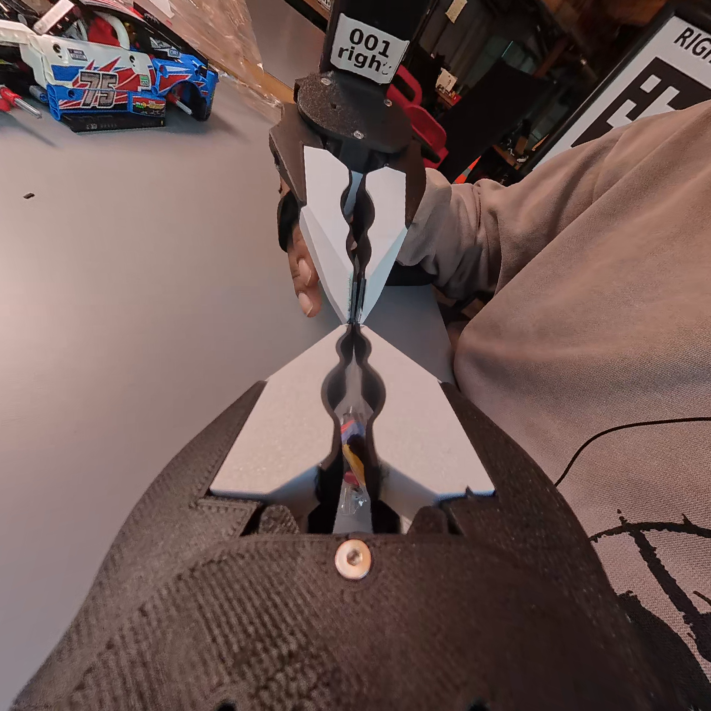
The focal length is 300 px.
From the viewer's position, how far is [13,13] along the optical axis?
7.94 inches

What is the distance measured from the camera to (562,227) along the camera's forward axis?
0.317 metres

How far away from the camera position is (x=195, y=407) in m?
0.166

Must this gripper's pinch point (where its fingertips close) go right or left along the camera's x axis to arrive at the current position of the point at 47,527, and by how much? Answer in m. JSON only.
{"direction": "left", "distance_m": 0.117}

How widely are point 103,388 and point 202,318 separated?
0.232ft

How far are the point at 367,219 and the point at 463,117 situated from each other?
129.8cm

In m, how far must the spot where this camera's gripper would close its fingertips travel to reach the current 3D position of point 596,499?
0.192

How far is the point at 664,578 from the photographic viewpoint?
158 mm

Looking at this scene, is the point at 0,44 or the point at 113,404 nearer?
the point at 113,404

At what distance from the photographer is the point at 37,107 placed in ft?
0.765

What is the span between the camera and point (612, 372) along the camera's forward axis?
207 mm

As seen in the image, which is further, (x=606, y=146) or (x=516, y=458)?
(x=606, y=146)

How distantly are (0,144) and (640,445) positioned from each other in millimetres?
456

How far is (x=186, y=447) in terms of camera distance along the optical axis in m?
0.074

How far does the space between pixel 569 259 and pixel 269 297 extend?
269 millimetres

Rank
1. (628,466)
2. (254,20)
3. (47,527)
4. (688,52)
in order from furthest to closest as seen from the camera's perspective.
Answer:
1. (254,20)
2. (688,52)
3. (628,466)
4. (47,527)

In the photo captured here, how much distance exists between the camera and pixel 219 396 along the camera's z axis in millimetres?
176

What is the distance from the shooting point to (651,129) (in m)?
0.266

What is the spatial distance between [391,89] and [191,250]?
129.4cm

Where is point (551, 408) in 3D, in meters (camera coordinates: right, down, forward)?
(0.153, 0.042, 0.233)

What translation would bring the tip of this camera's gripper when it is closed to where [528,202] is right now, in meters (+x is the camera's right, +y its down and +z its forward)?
(0.197, -0.160, 0.186)

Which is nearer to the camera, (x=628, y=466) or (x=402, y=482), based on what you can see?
(x=402, y=482)

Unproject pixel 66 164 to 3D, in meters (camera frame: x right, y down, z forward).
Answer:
(-0.209, -0.138, 0.216)

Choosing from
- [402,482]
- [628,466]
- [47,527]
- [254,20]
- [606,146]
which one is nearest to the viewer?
[402,482]

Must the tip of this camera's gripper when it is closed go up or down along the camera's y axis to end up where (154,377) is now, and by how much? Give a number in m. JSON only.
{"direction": "down", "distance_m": 0.026}

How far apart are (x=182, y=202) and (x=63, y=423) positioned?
0.204 m

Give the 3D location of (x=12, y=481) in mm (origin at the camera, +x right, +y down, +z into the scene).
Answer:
(-133, 49, 116)
